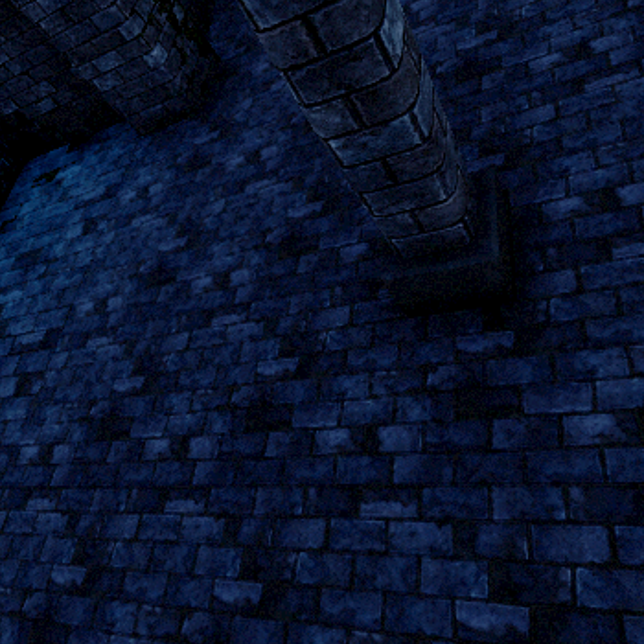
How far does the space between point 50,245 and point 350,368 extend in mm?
4712

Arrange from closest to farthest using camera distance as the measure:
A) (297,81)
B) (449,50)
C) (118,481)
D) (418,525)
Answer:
(297,81), (418,525), (118,481), (449,50)

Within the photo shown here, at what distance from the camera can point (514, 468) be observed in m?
3.19

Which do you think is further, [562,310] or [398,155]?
[562,310]

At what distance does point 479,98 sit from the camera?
474 cm

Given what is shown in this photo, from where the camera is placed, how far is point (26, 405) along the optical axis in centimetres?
554

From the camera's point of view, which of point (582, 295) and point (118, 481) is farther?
point (118, 481)

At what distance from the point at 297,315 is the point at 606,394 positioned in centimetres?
219

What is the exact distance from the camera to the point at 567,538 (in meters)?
2.92

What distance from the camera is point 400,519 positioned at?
3.34 m

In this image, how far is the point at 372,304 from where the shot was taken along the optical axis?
13.8ft

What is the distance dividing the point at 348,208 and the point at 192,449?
225 centimetres

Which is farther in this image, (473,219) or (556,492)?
(473,219)

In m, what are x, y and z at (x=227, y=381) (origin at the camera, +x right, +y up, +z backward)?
(-0.73, -0.45, -4.47)

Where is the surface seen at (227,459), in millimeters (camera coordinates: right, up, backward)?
(-665, -948, -4109)

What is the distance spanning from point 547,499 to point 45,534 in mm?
3699

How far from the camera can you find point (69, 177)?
7677mm

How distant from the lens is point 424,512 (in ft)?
10.8

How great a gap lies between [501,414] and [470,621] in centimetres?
107

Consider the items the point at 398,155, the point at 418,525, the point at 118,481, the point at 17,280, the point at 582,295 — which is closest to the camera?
the point at 398,155

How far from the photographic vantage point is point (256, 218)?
5320mm

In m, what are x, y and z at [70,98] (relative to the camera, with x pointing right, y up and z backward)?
(-3.28, 2.92, -7.49)

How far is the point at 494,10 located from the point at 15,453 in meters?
5.84
